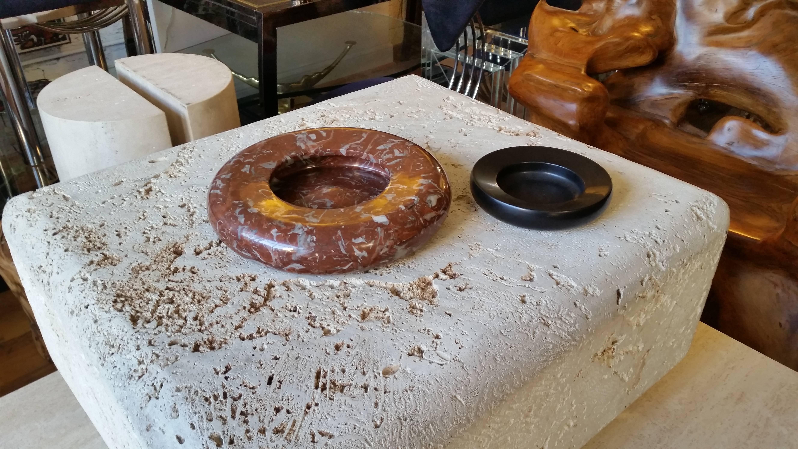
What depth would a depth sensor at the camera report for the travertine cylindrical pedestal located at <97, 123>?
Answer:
1445 millimetres
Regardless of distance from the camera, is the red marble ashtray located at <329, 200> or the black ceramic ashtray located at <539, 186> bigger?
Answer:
the red marble ashtray
